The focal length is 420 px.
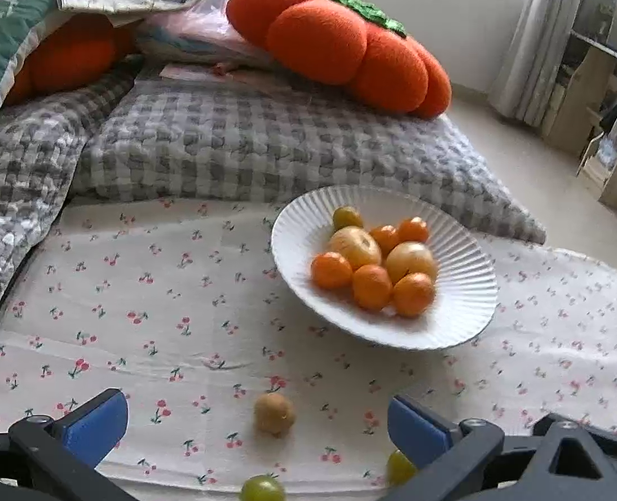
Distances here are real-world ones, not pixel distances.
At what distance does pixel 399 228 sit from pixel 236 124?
0.22m

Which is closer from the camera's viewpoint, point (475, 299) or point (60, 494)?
point (60, 494)

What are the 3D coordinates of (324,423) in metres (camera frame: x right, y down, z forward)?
(0.013, 0.124, 0.285)

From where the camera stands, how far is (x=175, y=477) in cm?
23.2

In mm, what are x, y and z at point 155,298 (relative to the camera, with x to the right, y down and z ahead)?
(-132, 40, 346)

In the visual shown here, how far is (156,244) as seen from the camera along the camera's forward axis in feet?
1.28

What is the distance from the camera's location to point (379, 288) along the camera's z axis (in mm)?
341

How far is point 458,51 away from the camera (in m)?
2.19

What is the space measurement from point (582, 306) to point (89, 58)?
0.76 m

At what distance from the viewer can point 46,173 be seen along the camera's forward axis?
37.8cm

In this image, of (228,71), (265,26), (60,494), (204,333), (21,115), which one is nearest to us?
(60,494)

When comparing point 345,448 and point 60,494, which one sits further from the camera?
point 345,448

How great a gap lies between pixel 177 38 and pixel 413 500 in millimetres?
682

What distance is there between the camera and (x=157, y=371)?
0.29m

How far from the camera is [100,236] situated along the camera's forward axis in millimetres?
386

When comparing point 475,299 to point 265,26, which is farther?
point 265,26

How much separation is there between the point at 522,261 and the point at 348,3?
17.23 inches

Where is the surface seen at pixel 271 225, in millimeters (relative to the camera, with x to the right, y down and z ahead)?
(-38, -26, 435)

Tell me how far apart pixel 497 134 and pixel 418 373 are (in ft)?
6.70

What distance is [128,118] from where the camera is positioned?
46.0 centimetres

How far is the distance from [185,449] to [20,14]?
537 millimetres

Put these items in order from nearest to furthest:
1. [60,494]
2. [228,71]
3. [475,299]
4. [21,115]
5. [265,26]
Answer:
[60,494] < [475,299] < [21,115] < [265,26] < [228,71]

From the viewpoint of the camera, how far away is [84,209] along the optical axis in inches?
16.27
